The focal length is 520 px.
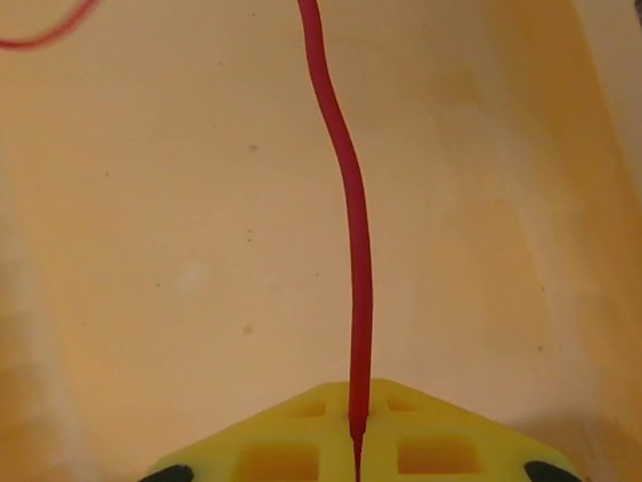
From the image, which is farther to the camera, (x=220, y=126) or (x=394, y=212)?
(x=220, y=126)

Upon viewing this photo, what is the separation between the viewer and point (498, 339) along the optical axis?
14.9cm

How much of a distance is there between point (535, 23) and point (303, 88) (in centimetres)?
7.4

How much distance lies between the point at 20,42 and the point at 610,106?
219 mm

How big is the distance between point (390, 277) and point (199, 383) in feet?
0.28

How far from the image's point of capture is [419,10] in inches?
5.59

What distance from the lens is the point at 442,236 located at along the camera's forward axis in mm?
151

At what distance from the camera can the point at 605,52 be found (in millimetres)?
70

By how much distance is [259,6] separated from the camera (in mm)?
164

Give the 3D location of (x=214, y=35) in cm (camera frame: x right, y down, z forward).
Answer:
(-3.6, -6.9, 17.2)

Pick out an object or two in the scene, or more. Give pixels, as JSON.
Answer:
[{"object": "red cable", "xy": [350, 183]}]

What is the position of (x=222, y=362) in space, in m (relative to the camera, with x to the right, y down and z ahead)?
(-0.035, 0.043, 0.191)

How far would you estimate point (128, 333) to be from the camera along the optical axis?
206 millimetres

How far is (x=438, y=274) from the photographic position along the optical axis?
0.15 meters

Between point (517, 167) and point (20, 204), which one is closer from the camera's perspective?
point (517, 167)

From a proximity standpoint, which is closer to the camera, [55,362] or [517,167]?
[517,167]

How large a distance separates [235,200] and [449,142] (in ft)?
0.24

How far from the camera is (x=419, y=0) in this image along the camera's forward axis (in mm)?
141
